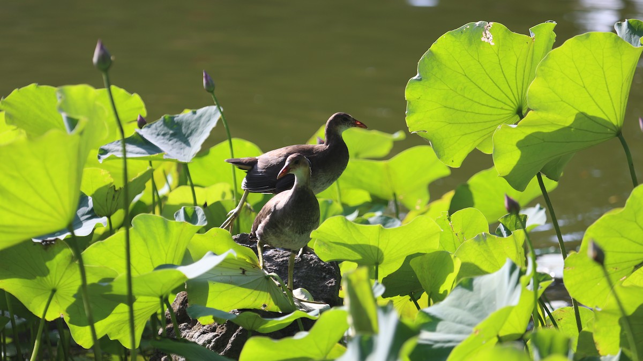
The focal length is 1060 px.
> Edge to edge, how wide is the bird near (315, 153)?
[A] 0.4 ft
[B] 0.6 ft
A
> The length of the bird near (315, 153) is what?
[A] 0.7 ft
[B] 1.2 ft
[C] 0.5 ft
B
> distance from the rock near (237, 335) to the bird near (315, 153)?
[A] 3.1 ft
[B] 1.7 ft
B
